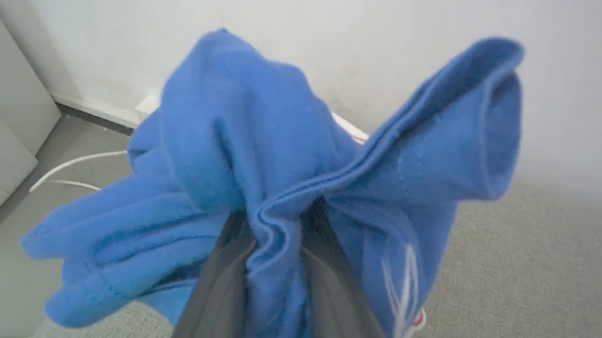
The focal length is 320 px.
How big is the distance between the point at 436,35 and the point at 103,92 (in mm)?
637

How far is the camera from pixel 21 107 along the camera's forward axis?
68.3 cm

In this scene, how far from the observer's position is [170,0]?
0.45 m

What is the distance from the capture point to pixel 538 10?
32.7 centimetres

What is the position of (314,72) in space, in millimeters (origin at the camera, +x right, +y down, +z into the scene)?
(19, -140, 464)

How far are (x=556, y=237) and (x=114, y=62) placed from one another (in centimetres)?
71.5

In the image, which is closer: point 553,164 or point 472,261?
point 472,261

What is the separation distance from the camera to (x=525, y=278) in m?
0.30

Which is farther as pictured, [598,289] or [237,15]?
[237,15]

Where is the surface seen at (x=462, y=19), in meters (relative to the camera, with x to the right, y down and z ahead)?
(0.180, -0.167, 0.356)

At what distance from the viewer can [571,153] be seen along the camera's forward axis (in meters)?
0.43

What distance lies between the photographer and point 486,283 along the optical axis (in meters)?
0.29

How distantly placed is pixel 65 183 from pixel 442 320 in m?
0.87

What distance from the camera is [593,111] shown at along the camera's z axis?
38.2 centimetres

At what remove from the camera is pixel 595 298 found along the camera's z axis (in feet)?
0.96

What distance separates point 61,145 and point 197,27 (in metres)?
0.60

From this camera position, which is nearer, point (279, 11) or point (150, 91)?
point (279, 11)
